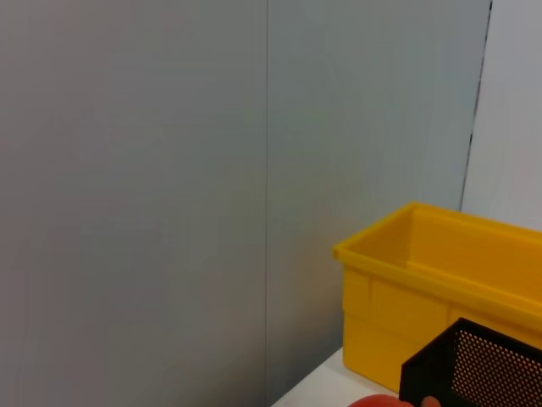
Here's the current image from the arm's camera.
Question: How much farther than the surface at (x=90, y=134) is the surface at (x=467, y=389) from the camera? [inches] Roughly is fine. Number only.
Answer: 2

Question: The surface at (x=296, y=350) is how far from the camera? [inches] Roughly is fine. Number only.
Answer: 20

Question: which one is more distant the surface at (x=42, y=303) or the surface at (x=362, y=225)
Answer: surface at (x=362, y=225)

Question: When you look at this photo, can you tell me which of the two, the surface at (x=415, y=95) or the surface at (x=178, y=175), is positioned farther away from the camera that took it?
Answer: surface at (x=415, y=95)

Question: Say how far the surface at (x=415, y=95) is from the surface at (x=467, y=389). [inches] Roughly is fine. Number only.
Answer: 12

